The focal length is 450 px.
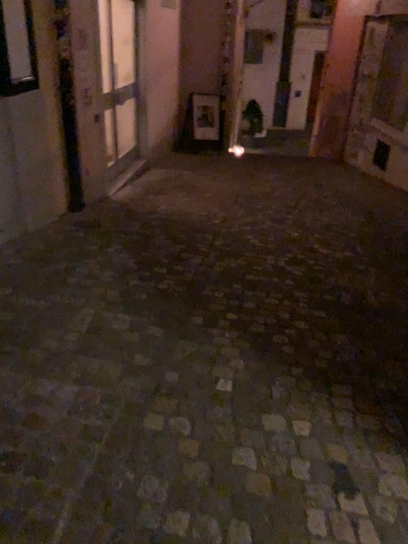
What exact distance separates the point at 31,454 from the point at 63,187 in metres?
3.17

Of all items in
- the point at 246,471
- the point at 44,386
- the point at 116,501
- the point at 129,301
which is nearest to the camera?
the point at 116,501

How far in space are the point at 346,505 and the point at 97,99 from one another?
429 cm

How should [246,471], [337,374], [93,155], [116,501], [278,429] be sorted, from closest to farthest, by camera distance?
1. [116,501]
2. [246,471]
3. [278,429]
4. [337,374]
5. [93,155]

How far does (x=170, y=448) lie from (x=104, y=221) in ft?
9.76

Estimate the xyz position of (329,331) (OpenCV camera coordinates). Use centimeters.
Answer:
(73, 38, 263)

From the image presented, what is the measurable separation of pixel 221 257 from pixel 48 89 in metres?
2.06

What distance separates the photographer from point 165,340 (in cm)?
240

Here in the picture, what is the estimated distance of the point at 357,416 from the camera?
193 cm

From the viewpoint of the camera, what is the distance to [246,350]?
7.78 ft

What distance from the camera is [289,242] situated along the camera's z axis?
419 cm

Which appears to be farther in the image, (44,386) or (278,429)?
(44,386)

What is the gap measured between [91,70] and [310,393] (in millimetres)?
3777

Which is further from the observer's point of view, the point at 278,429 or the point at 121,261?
the point at 121,261

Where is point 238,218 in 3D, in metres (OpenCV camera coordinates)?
(0.37, -0.50, 4.78)

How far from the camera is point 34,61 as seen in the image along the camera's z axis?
3645mm

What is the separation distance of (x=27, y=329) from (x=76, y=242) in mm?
1442

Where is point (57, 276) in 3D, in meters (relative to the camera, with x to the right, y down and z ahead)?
(-0.96, 0.07, 2.99)

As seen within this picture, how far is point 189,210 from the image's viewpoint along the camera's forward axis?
4926 mm

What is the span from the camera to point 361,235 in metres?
4.53

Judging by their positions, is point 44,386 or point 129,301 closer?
point 44,386

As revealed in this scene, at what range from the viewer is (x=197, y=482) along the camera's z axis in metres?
1.54

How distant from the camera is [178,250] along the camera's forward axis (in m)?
3.72
